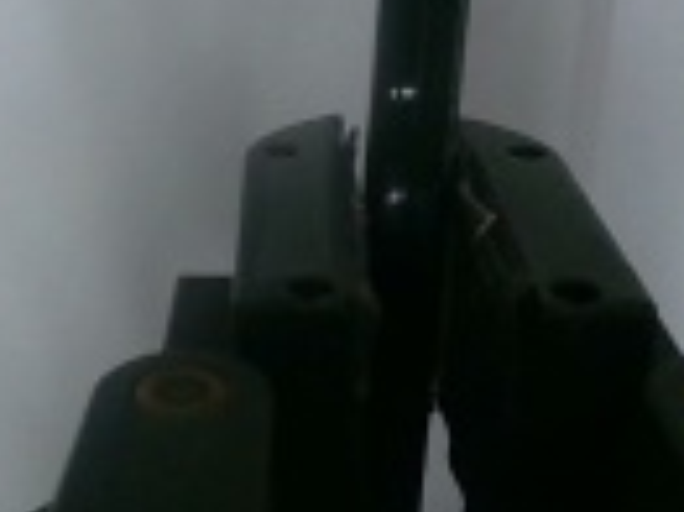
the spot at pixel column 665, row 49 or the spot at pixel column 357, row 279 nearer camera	the spot at pixel column 357, row 279
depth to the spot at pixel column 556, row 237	8.7 centimeters
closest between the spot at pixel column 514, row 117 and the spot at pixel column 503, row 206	the spot at pixel column 503, row 206
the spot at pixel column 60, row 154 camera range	14.9 centimeters
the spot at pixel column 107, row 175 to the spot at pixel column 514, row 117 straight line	6.1 centimeters
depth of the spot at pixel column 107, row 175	15.2 centimeters
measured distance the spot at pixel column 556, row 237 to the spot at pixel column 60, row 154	8.3 centimeters
